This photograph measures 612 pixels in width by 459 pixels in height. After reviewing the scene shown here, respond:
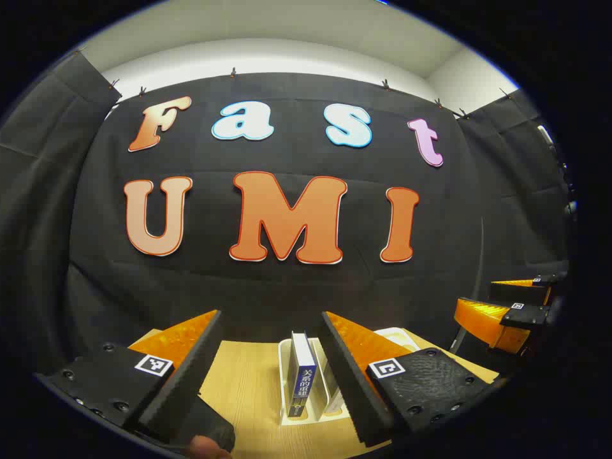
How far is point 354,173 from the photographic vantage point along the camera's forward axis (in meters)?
0.70

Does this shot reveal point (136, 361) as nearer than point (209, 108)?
Yes

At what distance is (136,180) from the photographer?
567 millimetres

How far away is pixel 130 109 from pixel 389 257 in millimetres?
1365

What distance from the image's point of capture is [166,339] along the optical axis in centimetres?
7.9

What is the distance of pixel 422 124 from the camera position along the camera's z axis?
2.292 feet

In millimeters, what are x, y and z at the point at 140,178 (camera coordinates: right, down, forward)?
(-618, -235, 567)

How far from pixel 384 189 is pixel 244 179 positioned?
500 millimetres

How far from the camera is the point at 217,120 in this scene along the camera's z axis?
0.63 metres

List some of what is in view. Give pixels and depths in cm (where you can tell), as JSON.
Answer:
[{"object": "wooden table", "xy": [246, 389]}, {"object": "white slotted bookshelf", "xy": [284, 363], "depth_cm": 40.0}]

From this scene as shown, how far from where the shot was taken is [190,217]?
23.96 inches

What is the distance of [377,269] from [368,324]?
0.923ft

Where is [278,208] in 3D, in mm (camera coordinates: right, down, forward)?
(-89, -79, 655)

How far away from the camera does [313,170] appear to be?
2.241ft

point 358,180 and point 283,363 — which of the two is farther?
point 358,180

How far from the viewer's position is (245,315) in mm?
651

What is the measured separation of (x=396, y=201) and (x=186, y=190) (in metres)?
0.75

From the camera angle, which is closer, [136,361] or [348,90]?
[136,361]
